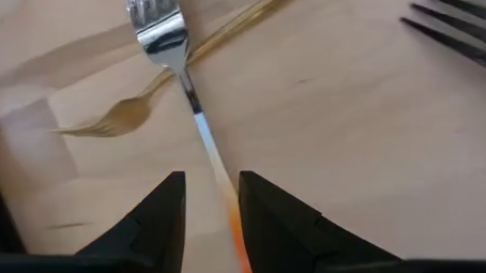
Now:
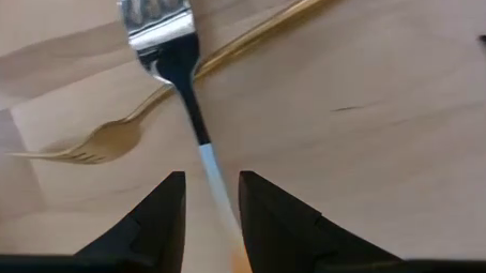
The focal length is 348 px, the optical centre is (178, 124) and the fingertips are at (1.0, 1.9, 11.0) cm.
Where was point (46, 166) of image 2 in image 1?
[76, 141]
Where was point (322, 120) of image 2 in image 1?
[287, 90]
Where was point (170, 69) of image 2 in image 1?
[169, 57]
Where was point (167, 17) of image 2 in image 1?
[164, 18]
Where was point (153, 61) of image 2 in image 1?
[156, 52]
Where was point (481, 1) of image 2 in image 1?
out of view
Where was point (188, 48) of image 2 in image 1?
[181, 41]
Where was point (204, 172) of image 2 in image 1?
[200, 136]
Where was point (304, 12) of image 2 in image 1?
[267, 8]
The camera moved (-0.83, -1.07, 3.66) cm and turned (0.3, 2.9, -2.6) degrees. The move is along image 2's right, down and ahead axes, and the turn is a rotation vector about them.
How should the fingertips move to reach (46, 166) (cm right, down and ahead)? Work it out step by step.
In image 1: (76, 141)
Lens distortion: small
Without the rotation = (76, 141) rotated by (-0.3, -2.9, 2.6) degrees = (56, 138)
Parallax in y = 138 − 166 = -28 px
Pixels from centre = 138 − 124 = 14 px
Depth = (focal length × move down − pixels from centre × move ahead) / parallax = (348 × (-1.07) − 14 × 3.66) / (-28) = (-372.36 − 51.24) / (-28) = -423.6 / (-28) = 15.1 cm
Right of the camera = (x − centre x) × depth / focal length = (46 − 178) × 15.1 / 348 = -5.7 cm
Down from the camera = (y − centre y) × depth / focal length = (166 − 124) × 15.1 / 348 = 1.8 cm
Offset = (right, down, depth) − fingertips = (-5.7, 1.8, 15.1) − (1.0, 1.9, 11.0) = (-6.7, -0.1, 4.1) cm
Is that point where the fingertips would close? no
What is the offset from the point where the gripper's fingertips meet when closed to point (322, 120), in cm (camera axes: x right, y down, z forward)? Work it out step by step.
In image 1: (287, 90)
Lens distortion: small
Without the rotation = (287, 90) rotated by (-0.3, -2.9, 2.6) degrees = (269, 97)
Parallax in x = 269 − 322 = -53 px
Pixels from centre = 269 − 178 = 91 px
Depth = (focal length × move right − pixels from centre × move ahead) / parallax = (348 × (-0.83) − 91 × 3.66) / (-53) = (-288.84 − 333.06) / (-53) = -621.9 / (-53) = 11.7 cm
Right of the camera = (x − centre x) × depth / focal length = (322 − 178) × 11.7 / 348 = 4.8 cm
Down from the camera = (y − centre y) × depth / focal length = (120 − 124) × 11.7 / 348 = -0.1 cm
Offset = (right, down, depth) − fingertips = (4.8, -0.1, 11.7) − (1.0, 1.9, 11.0) = (3.8, -2.0, 0.7) cm
Is that point where the fingertips would close? maybe
